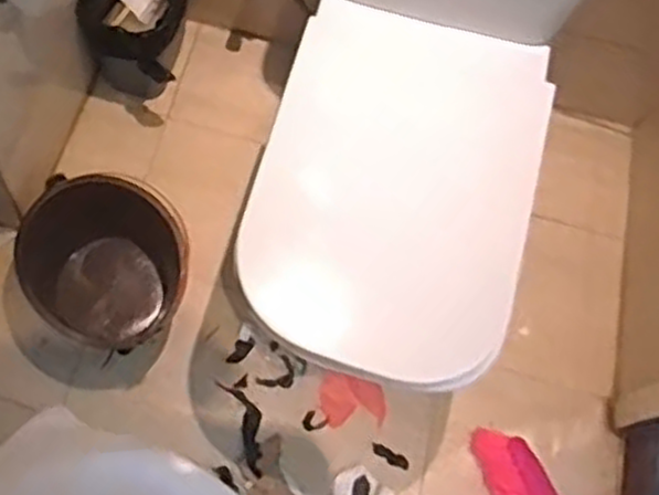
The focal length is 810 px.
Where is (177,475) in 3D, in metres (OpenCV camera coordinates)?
(-0.110, 0.157, 0.575)

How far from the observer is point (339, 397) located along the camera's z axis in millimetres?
1403

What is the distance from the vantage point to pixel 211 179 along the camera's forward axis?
59.33 inches

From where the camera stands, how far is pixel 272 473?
4.389 ft

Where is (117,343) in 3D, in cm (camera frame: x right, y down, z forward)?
(-36.9, 16.3, 137.5)

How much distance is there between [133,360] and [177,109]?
501mm

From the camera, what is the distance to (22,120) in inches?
50.55

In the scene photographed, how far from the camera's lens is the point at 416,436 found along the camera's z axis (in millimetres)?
1397

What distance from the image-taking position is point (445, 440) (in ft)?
4.58

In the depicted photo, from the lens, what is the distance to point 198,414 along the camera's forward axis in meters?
1.37

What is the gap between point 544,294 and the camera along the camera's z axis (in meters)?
1.58

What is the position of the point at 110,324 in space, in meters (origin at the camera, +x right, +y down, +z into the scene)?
(-0.383, 0.132, 1.380)

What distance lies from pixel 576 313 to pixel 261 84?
0.69m

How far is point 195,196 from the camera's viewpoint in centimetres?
150.1
